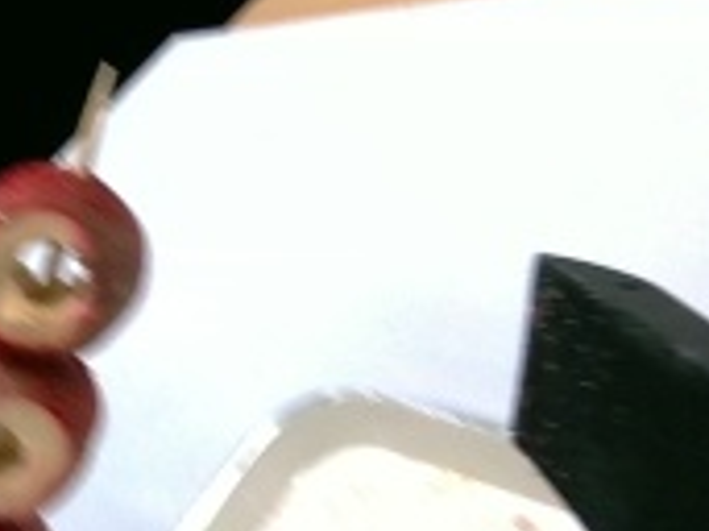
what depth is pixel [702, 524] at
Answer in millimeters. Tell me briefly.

Approximately 80mm.

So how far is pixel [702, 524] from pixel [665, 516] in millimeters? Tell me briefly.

Somewhere around 5mm.

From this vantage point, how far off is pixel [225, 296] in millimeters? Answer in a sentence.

The camera is 368mm from pixel [225, 296].

